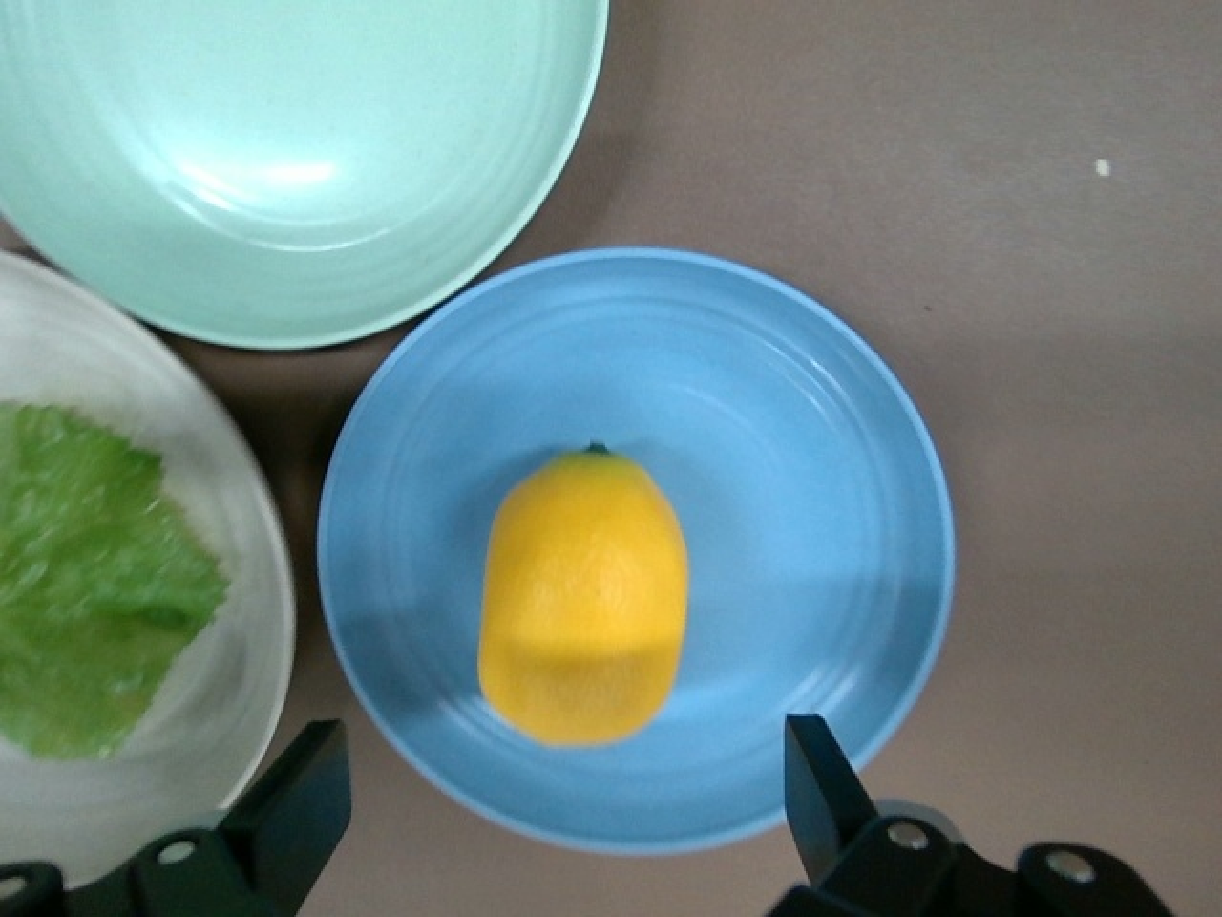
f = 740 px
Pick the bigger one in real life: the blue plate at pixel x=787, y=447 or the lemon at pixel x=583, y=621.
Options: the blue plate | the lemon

the blue plate

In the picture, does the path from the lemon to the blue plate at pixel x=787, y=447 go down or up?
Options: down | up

up

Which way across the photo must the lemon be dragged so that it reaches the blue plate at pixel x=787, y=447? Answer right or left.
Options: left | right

right

